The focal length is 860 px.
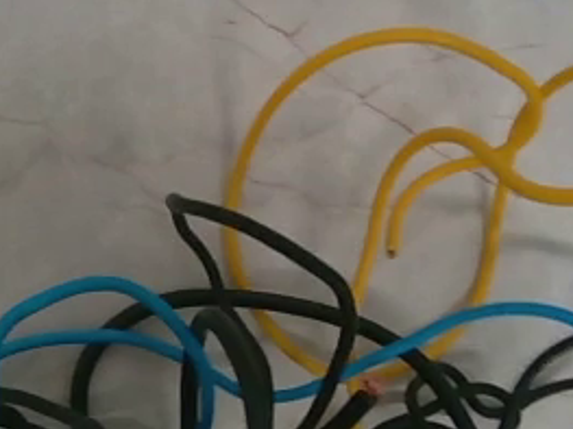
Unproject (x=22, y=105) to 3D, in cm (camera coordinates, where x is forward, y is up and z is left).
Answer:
(11.9, 1.6, 3.8)

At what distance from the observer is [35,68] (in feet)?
0.39

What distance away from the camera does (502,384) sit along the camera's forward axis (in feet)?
0.48

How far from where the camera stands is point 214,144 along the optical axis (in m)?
0.13

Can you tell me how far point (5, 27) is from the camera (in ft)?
0.39

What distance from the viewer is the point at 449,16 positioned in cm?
13.8

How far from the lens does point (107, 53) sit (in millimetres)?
122

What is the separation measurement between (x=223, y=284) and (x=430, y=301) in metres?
0.03

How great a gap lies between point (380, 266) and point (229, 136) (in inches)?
1.24

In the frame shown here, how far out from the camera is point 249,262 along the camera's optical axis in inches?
5.15

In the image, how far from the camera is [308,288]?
0.439 feet

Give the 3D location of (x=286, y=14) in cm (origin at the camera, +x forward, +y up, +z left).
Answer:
(13.0, 3.0, 0.0)

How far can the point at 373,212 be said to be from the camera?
136mm

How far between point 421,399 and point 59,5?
8.2 cm

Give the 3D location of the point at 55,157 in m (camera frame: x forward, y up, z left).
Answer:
(0.121, 0.008, 0.034)

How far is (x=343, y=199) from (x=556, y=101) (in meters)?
0.04

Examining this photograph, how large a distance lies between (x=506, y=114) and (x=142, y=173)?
0.06 m

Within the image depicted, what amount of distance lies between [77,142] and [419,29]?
0.181ft
